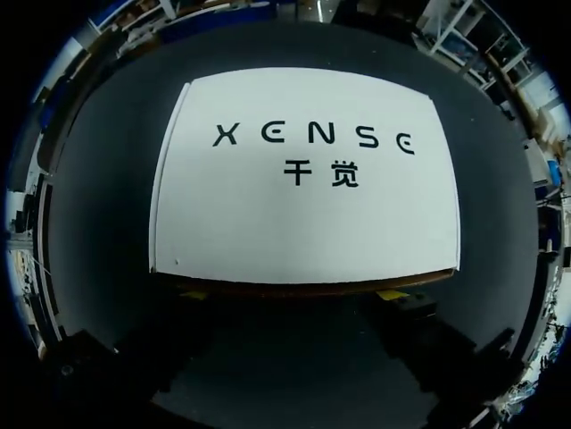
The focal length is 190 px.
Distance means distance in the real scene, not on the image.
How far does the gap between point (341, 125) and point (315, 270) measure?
0.08 m

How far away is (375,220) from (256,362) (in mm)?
144

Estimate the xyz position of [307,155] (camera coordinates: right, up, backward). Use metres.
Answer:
(0.007, 0.035, -0.096)

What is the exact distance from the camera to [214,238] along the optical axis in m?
0.09

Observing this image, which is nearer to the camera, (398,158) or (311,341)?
(398,158)

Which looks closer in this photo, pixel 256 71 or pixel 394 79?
pixel 256 71

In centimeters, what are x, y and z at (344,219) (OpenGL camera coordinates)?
(2.6, 0.1, -9.1)

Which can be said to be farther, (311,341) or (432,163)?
(311,341)

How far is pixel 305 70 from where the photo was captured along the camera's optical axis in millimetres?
109

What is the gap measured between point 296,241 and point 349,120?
0.08m

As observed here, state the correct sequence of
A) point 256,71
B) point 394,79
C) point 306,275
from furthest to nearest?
point 394,79
point 256,71
point 306,275

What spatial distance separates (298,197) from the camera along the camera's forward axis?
93mm

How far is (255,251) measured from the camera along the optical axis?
0.291ft

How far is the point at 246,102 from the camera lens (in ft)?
0.34

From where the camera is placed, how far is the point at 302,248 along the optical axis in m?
0.09

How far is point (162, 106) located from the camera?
14.6cm

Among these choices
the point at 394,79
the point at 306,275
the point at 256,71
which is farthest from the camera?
the point at 394,79

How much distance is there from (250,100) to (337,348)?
0.644ft

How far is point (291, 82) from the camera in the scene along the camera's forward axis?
10.5 centimetres

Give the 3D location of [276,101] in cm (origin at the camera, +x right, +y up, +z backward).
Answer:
(-1.1, 7.6, -10.2)

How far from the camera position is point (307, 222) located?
0.09 metres

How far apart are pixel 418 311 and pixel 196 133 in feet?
0.51

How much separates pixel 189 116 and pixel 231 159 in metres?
0.06
